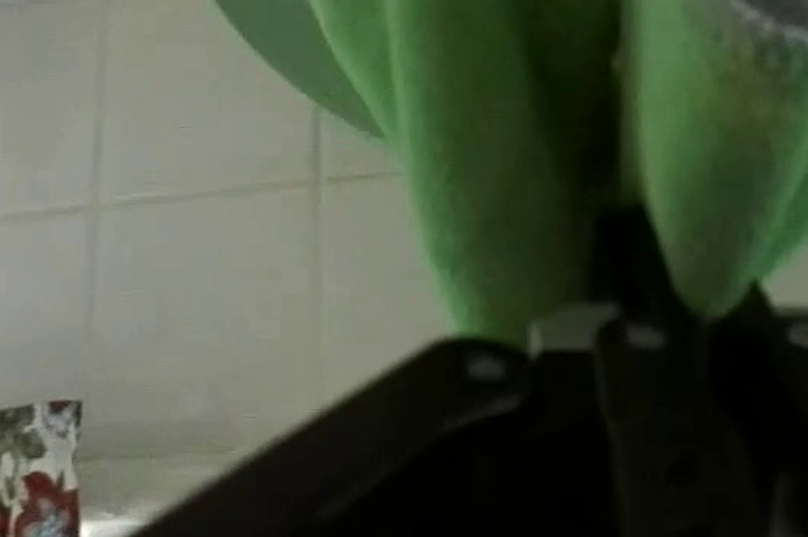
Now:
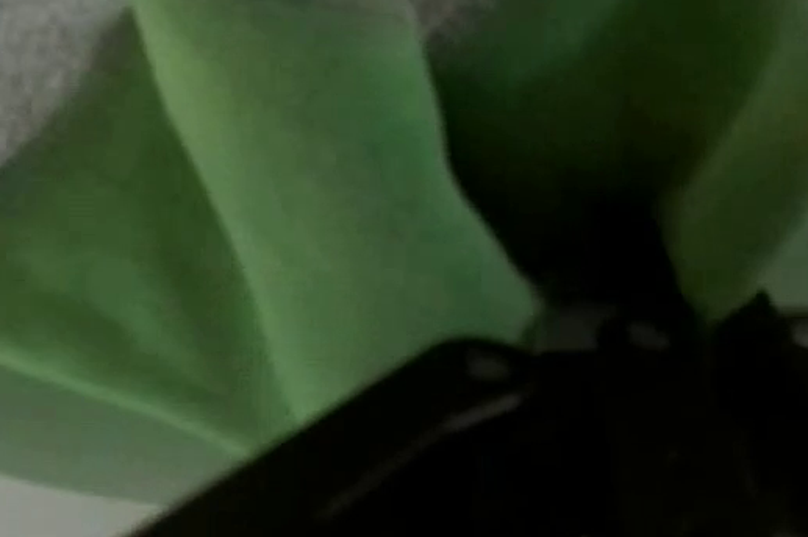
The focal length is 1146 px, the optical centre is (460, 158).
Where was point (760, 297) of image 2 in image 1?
on the gripper
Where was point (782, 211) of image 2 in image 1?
moved
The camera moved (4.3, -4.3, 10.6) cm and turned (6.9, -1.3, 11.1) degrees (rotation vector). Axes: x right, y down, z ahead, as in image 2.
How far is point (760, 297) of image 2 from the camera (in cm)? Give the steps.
Match in image 1: it moves with the camera, so can't triangulate
Depth by eye: about 14.0 cm
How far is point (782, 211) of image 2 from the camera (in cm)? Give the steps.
Match in image 1: it moved, so can't triangulate
Depth by eye: about 13.7 cm
